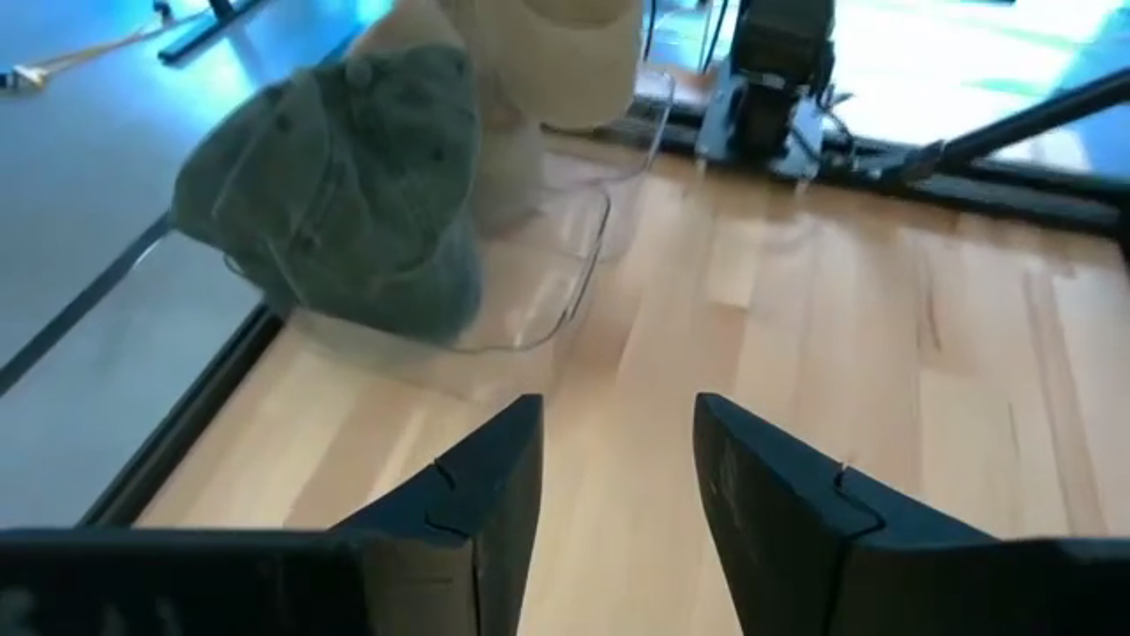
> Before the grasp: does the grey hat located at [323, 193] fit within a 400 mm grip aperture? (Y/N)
Y.
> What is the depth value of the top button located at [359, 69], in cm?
35.4
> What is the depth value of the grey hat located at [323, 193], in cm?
34.8
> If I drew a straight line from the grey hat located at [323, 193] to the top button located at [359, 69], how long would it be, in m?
0.081
